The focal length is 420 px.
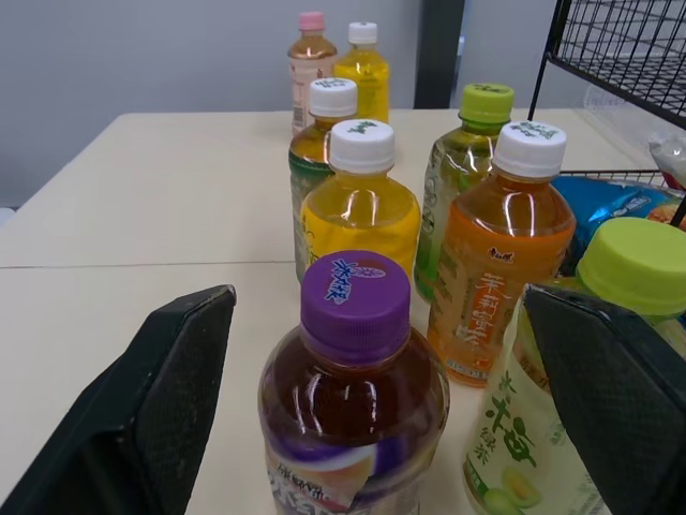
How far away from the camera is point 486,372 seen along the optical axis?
247 mm

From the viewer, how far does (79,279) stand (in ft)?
1.13

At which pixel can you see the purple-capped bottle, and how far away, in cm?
(354,377), 12.4 cm

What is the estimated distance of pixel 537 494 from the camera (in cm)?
16.4

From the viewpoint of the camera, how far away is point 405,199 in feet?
0.68

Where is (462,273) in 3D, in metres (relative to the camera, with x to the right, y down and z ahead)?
(0.062, 0.008, 0.221)

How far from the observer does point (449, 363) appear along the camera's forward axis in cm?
25.7

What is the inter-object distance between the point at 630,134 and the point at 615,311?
0.63 meters

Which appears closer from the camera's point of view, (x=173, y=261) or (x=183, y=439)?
(x=183, y=439)

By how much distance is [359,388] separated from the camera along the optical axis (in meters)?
0.12

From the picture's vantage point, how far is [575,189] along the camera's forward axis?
0.32 m

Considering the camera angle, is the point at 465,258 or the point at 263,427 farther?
the point at 465,258

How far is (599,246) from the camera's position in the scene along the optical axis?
0.13 meters

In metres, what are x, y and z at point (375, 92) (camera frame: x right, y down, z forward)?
(0.033, -0.173, 0.441)

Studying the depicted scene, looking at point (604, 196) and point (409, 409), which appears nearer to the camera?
point (409, 409)

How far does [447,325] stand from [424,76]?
0.67m

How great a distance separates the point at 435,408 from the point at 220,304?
0.08m
